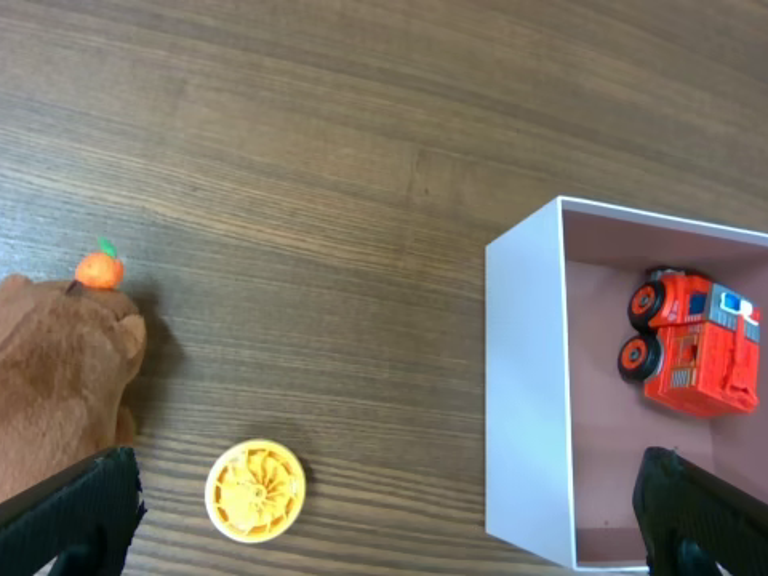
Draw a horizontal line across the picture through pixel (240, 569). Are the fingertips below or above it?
above
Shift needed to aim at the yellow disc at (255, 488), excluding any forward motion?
left by 7.0cm; down by 14.0cm
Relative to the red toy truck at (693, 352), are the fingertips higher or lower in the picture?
lower
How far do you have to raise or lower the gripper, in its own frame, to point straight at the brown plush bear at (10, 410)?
down by 5.8cm
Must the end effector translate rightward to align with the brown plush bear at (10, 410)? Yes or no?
no
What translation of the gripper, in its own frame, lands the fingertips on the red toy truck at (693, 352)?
right by 19.8cm; down by 11.4cm; forward by 21.5cm
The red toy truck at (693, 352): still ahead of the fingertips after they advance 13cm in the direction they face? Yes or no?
yes
